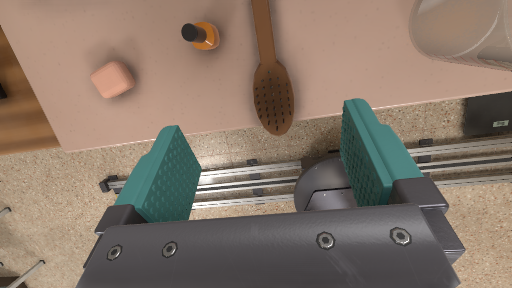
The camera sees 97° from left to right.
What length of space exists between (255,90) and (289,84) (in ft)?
0.158

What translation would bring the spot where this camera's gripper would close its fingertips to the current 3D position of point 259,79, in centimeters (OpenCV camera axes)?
(0.1, -8.5, 17.8)

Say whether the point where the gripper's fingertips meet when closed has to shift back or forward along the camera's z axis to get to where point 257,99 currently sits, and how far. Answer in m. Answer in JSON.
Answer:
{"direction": "forward", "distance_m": 0.188}

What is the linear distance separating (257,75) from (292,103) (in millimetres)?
61

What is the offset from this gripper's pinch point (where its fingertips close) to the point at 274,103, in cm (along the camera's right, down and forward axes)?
(2.2, -5.4, 18.7)

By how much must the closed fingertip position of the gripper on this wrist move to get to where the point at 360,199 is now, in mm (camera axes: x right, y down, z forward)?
(44, 28, -27)

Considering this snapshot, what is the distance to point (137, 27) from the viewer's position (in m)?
0.315

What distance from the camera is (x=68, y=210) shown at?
1.580 meters

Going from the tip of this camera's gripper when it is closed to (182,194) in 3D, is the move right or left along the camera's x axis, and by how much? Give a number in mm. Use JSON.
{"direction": "left", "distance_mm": 43}

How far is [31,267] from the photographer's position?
1.738m

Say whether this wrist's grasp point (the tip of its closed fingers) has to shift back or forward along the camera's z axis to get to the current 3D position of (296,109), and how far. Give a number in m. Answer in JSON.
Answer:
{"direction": "forward", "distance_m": 0.201}

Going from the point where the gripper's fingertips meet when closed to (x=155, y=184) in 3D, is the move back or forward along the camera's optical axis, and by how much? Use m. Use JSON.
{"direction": "back", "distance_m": 0.033}

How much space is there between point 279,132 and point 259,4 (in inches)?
6.51

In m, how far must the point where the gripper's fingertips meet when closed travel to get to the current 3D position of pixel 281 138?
1.104

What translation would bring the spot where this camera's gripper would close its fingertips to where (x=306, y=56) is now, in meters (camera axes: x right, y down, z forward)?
(0.064, -0.114, 0.174)

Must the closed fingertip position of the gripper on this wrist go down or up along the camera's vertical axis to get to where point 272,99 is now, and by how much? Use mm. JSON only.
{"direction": "up", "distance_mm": 59}

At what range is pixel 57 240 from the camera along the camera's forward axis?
1.701 meters

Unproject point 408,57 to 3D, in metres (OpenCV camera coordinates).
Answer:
(0.196, -0.111, 0.293)

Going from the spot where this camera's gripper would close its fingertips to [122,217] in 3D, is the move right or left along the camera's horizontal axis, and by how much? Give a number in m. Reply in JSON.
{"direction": "left", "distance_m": 0.053}

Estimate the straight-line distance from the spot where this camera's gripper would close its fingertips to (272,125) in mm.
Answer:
202
